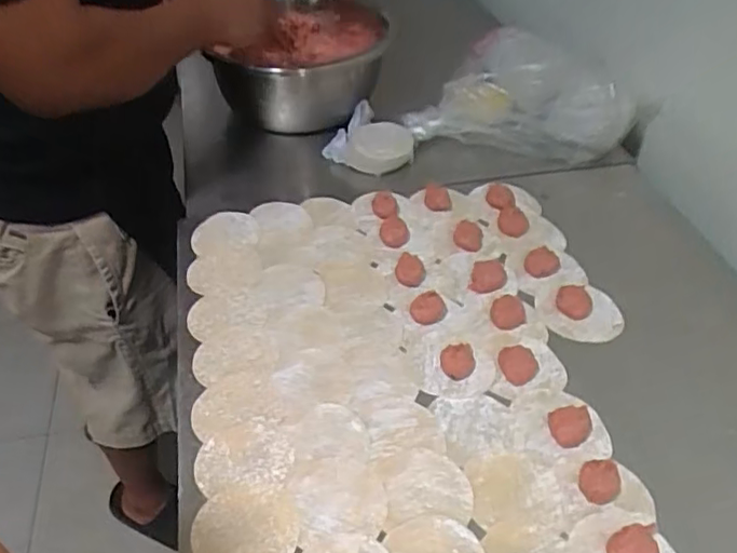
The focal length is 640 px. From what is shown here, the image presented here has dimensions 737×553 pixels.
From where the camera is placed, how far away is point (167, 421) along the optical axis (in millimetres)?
1087

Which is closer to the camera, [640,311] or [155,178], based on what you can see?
[640,311]

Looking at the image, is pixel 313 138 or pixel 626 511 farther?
pixel 313 138

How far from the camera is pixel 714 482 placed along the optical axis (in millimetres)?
552

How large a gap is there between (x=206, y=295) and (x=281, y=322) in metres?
0.10

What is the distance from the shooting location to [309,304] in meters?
0.69

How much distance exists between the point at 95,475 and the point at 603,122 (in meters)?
1.23

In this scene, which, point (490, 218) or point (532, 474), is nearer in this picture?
point (532, 474)

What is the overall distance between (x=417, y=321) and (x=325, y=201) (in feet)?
0.74

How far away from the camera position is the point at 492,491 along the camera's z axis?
0.54 m

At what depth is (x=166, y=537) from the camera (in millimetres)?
1240

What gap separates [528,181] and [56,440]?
120.7cm

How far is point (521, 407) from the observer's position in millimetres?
597

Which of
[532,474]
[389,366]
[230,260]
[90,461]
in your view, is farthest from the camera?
[90,461]

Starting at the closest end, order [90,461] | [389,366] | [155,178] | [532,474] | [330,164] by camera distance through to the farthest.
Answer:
[532,474], [389,366], [330,164], [155,178], [90,461]

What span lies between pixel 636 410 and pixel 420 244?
28.3 centimetres

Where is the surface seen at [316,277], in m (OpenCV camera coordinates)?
(-0.059, 0.001, 0.718)

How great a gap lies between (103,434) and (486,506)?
78.5 cm

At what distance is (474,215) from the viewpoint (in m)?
0.77

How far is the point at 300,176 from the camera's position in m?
0.89

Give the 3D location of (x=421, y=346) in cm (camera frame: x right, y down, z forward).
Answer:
(5.1, 7.0, 64.7)

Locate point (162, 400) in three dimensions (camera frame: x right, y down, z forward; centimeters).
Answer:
(-36.0, 21.6, 107.4)

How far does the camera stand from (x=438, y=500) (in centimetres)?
52.7
